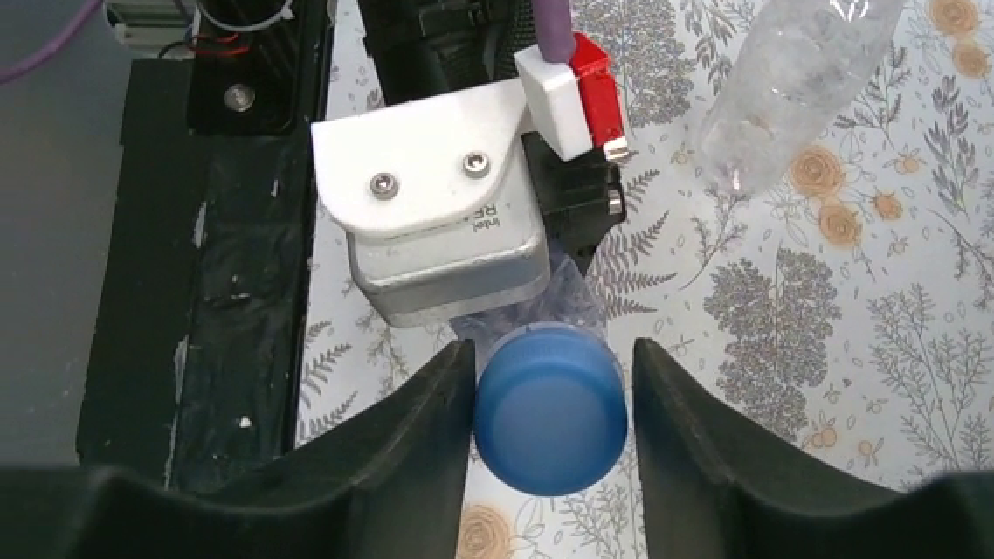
Question: If someone at the camera is told to take the rightmost of the two, which do they pick, the blue cap seen at (549, 416) or the bottle seen at (816, 42)?
A) the blue cap
B) the bottle
Answer: B)

Question: If this picture were rotated 180 degrees, would the blue cap seen at (549, 416) end up to the left or right of the bottle seen at (816, 42)?
A) left
B) right
Answer: B)

Question: With a dark bar growing down from the image's top, would the bottle seen at (816, 42) stay uncovered longer than the blue cap seen at (549, 416)?
A) no
B) yes
Answer: A)

Question: Which is nearer to bumping into the bottom border of the picture: the bottle seen at (816, 42) or the blue cap seen at (549, 416)?
A) the bottle
B) the blue cap
Answer: B)

Question: Would the blue cap seen at (549, 416) lead if the blue cap seen at (549, 416) and the bottle seen at (816, 42) got reeled in toward the camera together?
A) no
B) yes
Answer: B)

